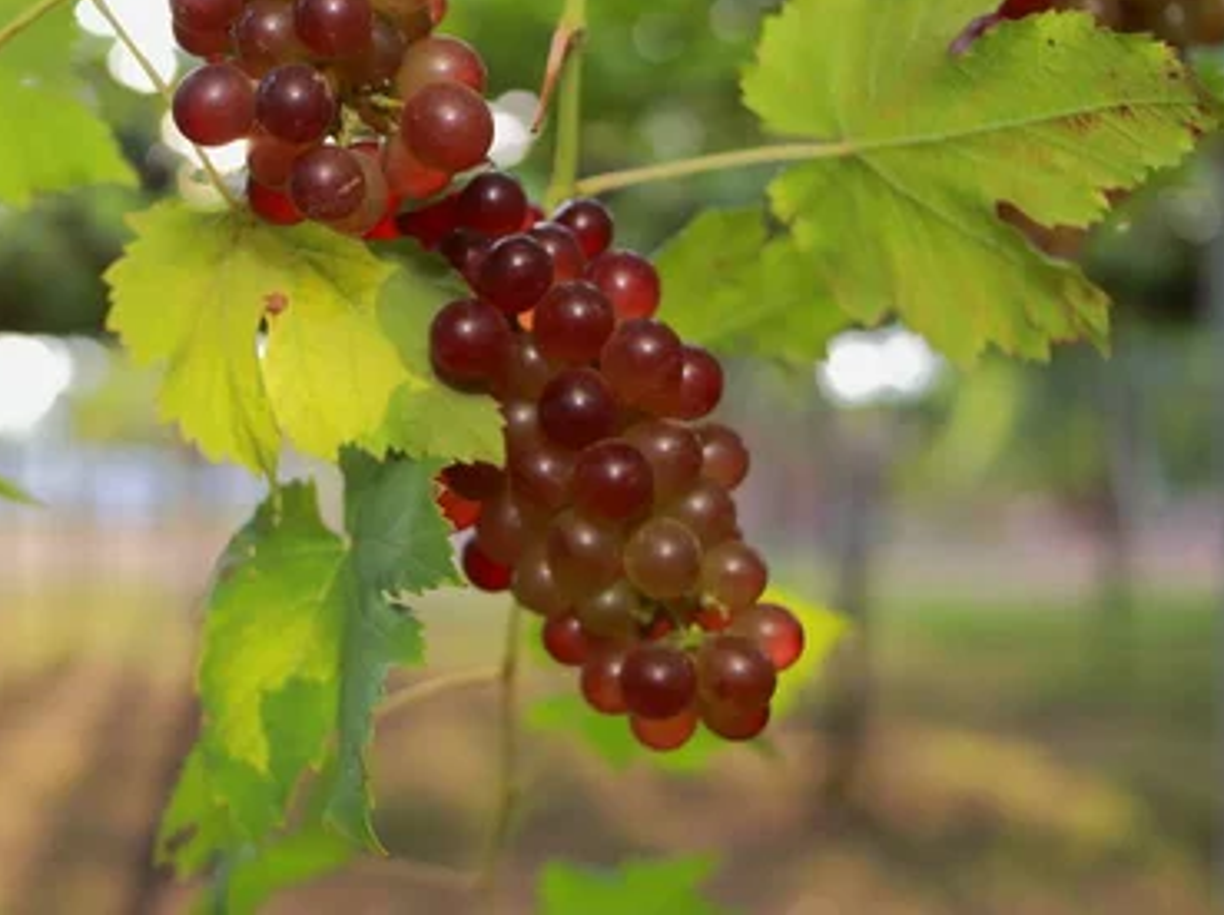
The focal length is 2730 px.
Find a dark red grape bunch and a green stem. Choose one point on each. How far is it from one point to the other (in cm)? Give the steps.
Dark red grape bunch: at (605, 472), depth ≈ 63.4 cm
Green stem: at (714, 164), depth ≈ 66.6 cm
Gap in the image plane ≈ 7.9 cm
Depth gap = 66.6 − 63.4 = 3.2 cm
Distance = √(gap in the image plane² + depth gap²) = √(7.9² + 3.2²) = 8.5 cm
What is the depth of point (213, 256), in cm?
60.6
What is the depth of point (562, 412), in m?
0.633
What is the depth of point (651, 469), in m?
0.646
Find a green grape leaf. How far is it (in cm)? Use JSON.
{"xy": [960, 137], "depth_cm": 64.5}
